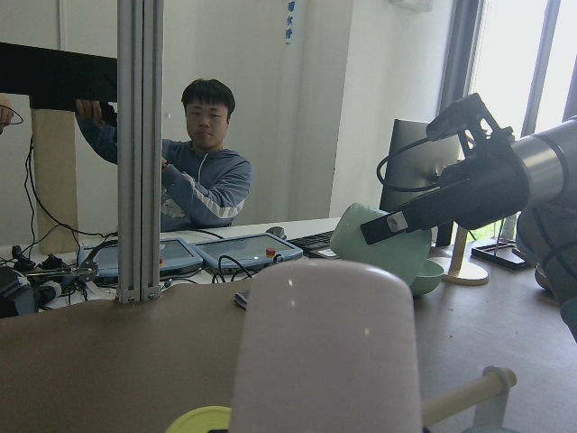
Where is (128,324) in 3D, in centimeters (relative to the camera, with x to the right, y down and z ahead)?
(-24.5, 16.1, 64.0)

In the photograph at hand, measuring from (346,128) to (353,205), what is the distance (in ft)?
7.218

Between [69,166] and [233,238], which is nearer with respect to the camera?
[69,166]

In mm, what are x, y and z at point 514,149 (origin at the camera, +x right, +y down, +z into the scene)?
(210, -65, 391)

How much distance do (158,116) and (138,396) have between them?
1.338 ft

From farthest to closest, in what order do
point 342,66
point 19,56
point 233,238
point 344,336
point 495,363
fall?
point 342,66, point 233,238, point 19,56, point 495,363, point 344,336

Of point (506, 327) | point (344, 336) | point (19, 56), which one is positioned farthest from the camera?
point (19, 56)

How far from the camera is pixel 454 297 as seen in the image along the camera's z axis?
2.823 ft

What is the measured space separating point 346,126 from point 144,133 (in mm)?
1989

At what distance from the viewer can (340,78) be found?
96.31 inches

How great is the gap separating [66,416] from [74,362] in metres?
0.104

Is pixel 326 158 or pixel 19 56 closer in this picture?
pixel 19 56

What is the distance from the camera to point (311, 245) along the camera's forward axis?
4.433 ft

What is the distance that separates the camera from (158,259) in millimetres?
711

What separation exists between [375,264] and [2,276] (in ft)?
2.181

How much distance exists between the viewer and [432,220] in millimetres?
368

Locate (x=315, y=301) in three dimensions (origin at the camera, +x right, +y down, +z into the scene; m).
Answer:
(0.007, 0.022, 0.109)

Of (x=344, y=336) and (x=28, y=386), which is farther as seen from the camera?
(x=28, y=386)

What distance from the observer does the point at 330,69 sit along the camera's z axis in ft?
8.175

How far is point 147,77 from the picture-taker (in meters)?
0.645

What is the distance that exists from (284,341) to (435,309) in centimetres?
75.4

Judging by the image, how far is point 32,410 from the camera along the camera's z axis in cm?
44.9

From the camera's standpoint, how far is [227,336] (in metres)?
0.631
